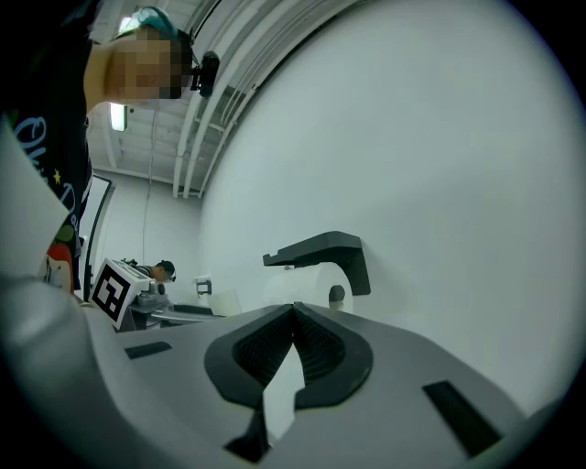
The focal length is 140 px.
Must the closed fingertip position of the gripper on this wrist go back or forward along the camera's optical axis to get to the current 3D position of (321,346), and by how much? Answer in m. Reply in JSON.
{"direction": "back", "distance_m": 0.038}

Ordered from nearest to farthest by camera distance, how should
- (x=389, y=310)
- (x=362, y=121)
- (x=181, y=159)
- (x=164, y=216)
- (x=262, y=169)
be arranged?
(x=389, y=310), (x=362, y=121), (x=262, y=169), (x=181, y=159), (x=164, y=216)

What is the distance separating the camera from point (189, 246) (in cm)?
170.9

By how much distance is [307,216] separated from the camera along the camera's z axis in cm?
31.2

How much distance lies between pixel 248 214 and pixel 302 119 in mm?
405

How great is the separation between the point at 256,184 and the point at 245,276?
0.370 m

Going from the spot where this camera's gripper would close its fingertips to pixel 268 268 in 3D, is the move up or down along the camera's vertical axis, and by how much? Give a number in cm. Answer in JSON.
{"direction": "down", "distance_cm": 5.5}

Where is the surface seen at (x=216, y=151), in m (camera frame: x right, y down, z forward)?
(-0.882, -0.934, 1.336)

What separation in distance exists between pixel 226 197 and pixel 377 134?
2.996 feet

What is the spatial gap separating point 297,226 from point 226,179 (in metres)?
0.897

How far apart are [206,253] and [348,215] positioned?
1.330 meters

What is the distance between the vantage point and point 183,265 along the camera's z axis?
5.211 feet

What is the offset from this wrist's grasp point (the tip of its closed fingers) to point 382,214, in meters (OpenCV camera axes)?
(0.145, -0.081, 0.086)

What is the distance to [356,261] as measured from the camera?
212mm

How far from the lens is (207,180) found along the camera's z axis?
1.725 m

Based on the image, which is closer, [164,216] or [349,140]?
[349,140]

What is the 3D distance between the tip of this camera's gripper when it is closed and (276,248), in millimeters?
283

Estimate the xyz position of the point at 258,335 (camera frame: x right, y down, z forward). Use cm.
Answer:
(-2.0, 5.9, 6.8)

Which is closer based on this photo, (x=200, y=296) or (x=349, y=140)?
(x=349, y=140)

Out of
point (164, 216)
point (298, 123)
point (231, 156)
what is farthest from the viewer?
point (164, 216)

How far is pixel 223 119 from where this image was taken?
3.613ft

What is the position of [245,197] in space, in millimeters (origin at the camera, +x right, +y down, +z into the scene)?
(-220, -164, 609)

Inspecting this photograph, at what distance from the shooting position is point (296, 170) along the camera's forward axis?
36.2 centimetres

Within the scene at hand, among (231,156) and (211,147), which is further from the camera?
(211,147)

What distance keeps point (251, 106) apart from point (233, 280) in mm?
1354

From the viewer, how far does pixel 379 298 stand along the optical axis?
179mm

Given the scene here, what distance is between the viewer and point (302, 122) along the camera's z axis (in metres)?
0.368
